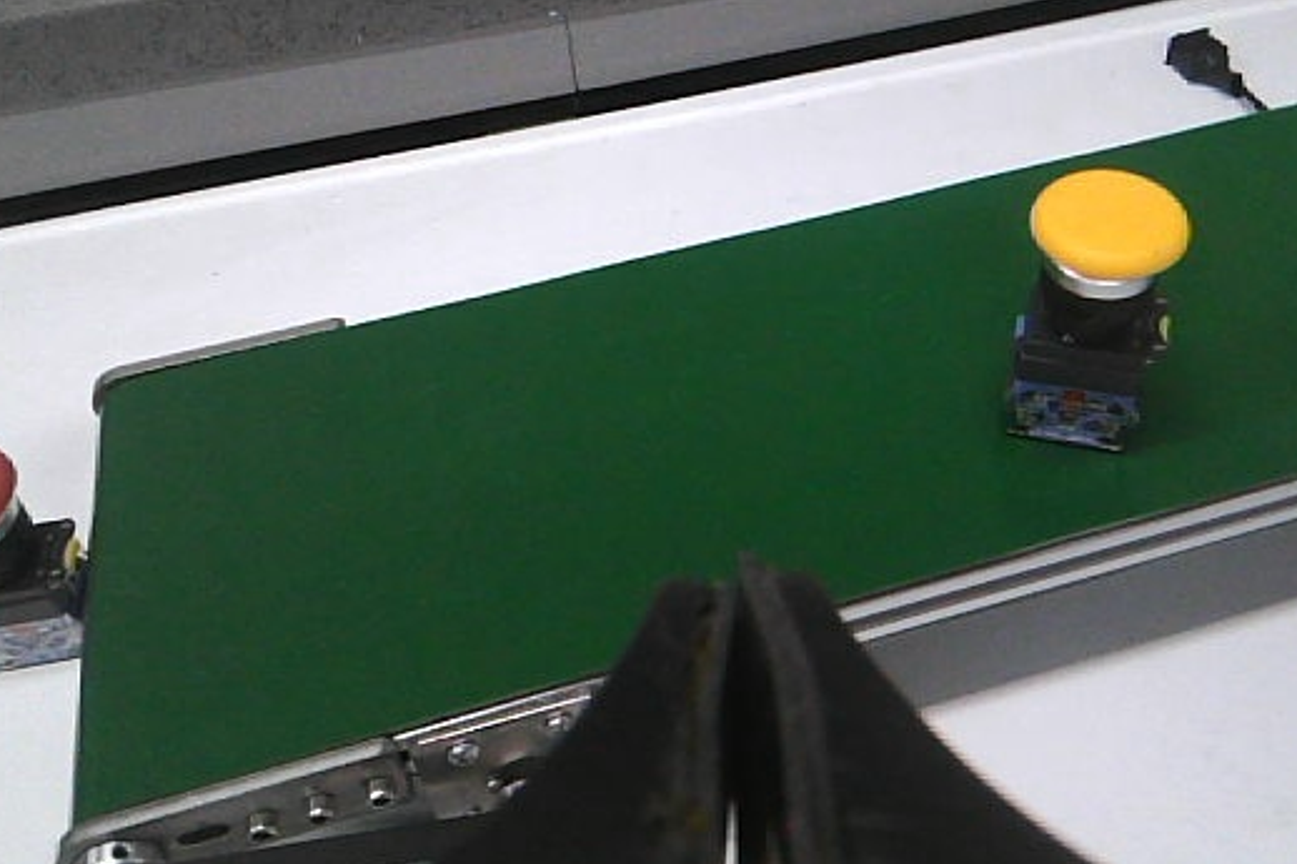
depth to the yellow button (inches): 12.1
the yellow button est. width (inches): 1.5
